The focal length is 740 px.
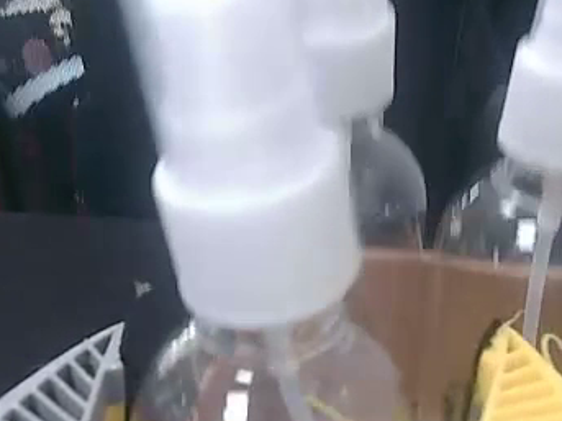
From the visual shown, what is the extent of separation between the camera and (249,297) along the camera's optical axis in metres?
0.096

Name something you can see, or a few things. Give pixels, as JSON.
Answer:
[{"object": "capped bottle", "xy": [238, 166]}]

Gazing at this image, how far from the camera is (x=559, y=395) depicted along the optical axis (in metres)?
0.110

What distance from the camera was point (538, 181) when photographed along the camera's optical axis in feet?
0.434

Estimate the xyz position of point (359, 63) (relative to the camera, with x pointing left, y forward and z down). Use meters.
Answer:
(-0.015, 0.142, -0.028)

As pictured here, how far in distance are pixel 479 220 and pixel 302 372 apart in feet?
0.173

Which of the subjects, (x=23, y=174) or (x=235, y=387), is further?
(x=23, y=174)

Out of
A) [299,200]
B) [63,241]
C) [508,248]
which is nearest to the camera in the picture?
[299,200]

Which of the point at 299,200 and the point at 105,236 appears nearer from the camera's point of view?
the point at 299,200

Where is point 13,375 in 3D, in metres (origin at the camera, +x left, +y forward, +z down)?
(0.088, 0.239, 0.054)

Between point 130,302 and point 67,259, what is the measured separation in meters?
0.042

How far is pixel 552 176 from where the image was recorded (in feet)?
0.428

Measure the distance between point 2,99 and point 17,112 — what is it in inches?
0.68

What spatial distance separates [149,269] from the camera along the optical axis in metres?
0.294

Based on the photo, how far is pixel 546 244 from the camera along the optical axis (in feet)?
0.446

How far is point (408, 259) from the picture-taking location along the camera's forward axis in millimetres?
160

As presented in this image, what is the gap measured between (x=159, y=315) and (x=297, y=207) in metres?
0.184

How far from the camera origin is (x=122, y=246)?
0.309 metres
